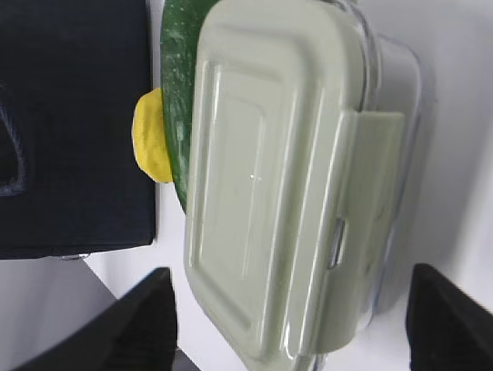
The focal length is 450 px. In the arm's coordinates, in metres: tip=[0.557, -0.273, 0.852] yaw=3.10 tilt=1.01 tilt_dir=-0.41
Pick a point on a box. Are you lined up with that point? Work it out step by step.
Box: pixel (281, 181)
Spot straight below the gripper: (462, 256)
Error right in the picture ≈ -0.026 m
Error up in the picture ≈ 0.029 m
Picture right, in the arm's axes = (cos(yaw), sin(yaw)) = (cos(3.10), sin(3.10)) = (-0.999, 0.042)
Picture up, in the arm's axes = (-sin(yaw), cos(yaw)) = (-0.042, -0.999)
Move = error right × picture right + error up × picture up = -0.026 × (-0.999, 0.042) + 0.029 × (-0.042, -0.999) = (0.025, -0.030) m
Target = tip + move = (0.557, -0.273) + (0.025, -0.030) = (0.582, -0.303) m
Distance to move = √(0.025² + (-0.030)²) = 0.039 m
Lined up (within 0.02 m)? 0.039 ≥ 0.02, so no
